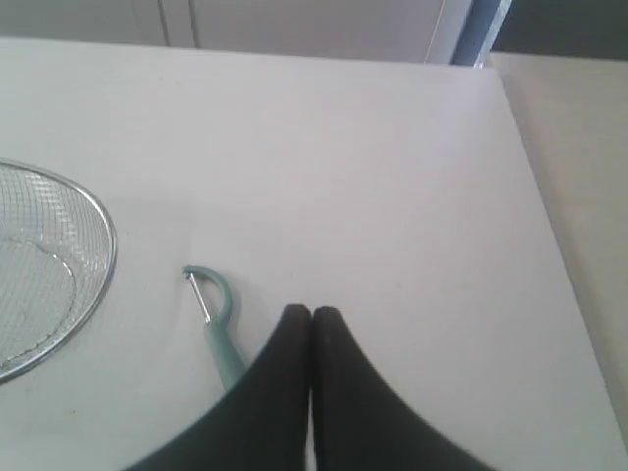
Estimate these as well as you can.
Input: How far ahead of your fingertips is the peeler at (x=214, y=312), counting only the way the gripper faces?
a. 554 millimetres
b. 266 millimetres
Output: b
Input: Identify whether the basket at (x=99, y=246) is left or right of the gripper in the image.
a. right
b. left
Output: b
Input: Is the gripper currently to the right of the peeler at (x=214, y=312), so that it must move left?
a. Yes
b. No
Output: a
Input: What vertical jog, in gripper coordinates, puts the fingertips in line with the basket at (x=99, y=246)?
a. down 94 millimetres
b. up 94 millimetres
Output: a
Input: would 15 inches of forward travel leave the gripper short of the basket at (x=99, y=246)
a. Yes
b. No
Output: b
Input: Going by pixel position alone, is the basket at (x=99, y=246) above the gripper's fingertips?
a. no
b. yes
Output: b
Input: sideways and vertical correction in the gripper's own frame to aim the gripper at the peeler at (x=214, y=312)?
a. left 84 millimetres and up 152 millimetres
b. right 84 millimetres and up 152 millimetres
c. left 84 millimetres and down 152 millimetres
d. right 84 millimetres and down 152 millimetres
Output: c
